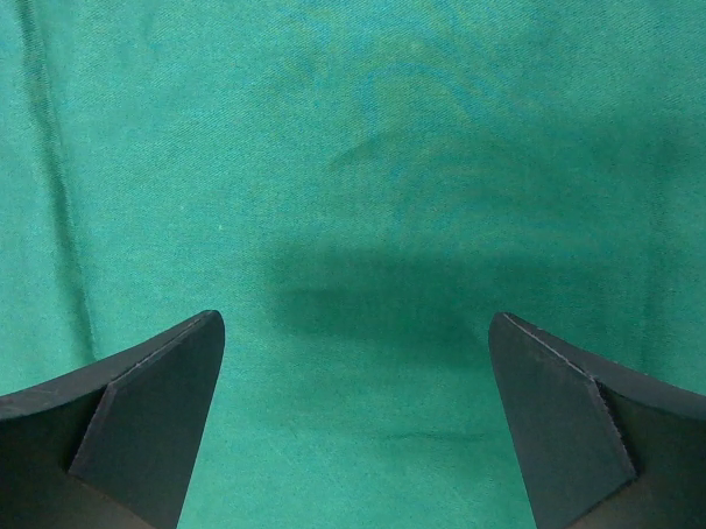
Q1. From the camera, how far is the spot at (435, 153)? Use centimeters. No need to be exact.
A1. 16 cm

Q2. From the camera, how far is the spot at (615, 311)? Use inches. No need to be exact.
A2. 6 in

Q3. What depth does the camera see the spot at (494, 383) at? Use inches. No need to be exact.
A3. 7 in

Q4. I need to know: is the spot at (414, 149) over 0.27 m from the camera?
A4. nope

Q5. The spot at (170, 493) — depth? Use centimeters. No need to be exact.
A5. 11 cm

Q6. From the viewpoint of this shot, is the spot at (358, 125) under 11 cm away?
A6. nope

